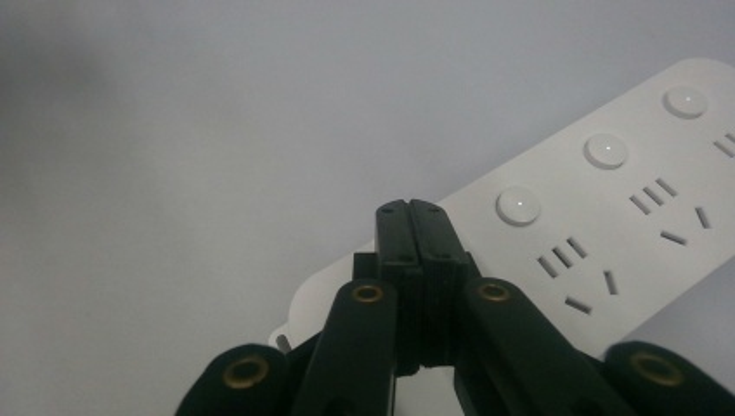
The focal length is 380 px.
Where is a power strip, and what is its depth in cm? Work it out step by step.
Pixel: (595, 221)
Endpoints: (578, 122), (679, 294)
Span in pixels = √((679 - 578)² + (294 - 122)²) = 199 px
Actual span ≈ 7.0 cm
Depth = focal length × actual span / span in pixels = 380 × 7.0 / 199 = 13.4 cm
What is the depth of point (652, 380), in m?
0.050
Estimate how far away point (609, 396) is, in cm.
4.6
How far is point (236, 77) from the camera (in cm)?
21.7
